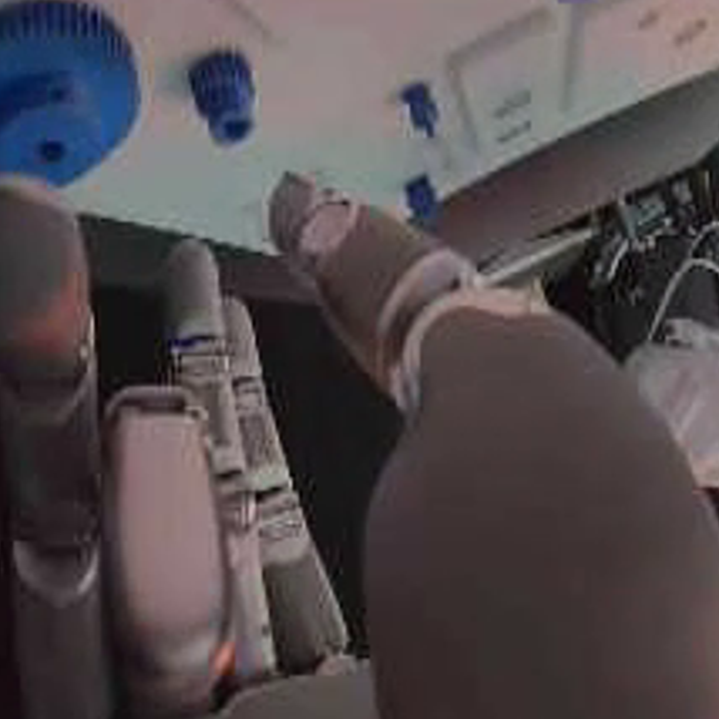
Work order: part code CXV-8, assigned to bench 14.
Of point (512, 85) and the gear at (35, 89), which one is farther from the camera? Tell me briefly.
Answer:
Looking at the gear at (35, 89) and point (512, 85), the one further back is point (512, 85).
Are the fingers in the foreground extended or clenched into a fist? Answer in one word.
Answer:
Extended
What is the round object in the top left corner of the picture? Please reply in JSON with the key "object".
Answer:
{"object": "large blue gear"}
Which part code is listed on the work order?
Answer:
The part code listed is CXV-8.
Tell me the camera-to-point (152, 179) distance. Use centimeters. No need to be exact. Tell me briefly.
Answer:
From the lens, point (152, 179) is about 19 centimeters away.
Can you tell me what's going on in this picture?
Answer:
A robotic hand with dark, jointed fingers reaches toward a pale board holding blue gears and small blue pegs.
